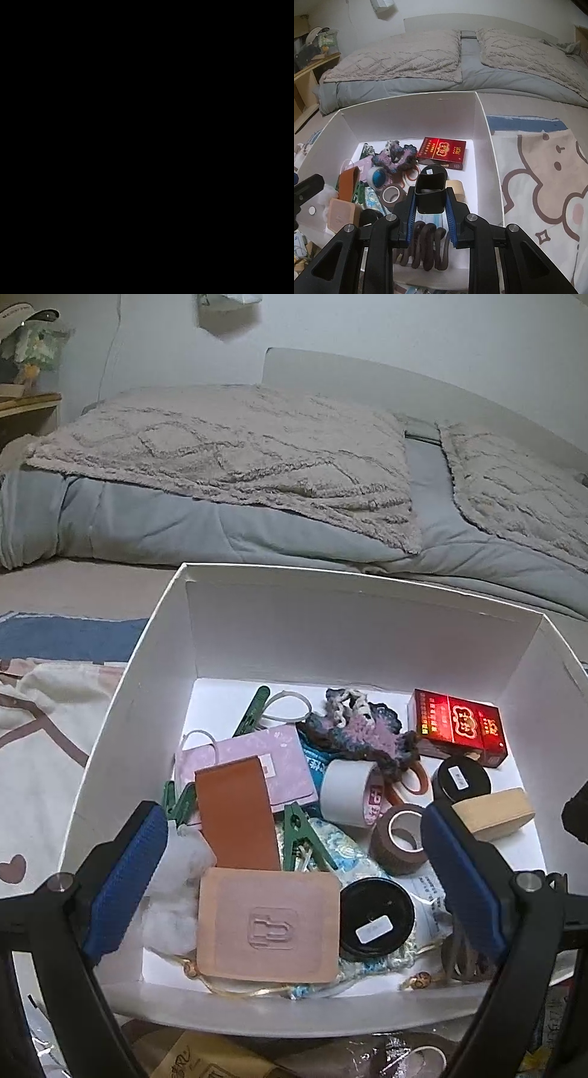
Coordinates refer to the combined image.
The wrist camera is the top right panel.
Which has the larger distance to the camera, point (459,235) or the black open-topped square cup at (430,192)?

black open-topped square cup at (430,192)

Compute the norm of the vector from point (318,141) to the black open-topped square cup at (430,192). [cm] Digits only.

26.4

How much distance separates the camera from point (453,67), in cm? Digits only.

51.0

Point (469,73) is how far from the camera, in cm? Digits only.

51.6

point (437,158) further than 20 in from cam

no

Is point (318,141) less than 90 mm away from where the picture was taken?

no

